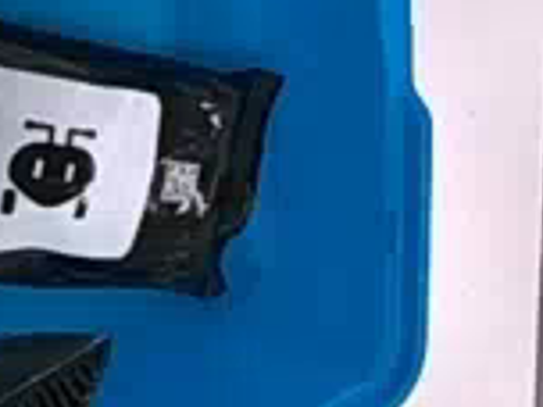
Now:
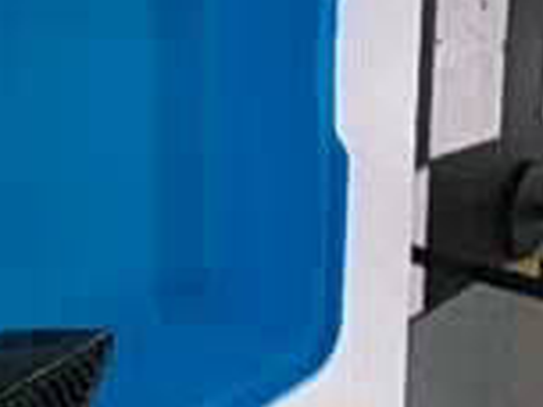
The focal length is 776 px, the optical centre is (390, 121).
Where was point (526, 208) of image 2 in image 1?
out of view
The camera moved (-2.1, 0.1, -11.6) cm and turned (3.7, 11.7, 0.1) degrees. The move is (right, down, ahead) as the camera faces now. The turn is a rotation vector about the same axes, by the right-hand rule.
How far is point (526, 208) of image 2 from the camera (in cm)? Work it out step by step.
In image 1: out of view, so can't triangulate
Estimated depth ≈ 257.2 cm
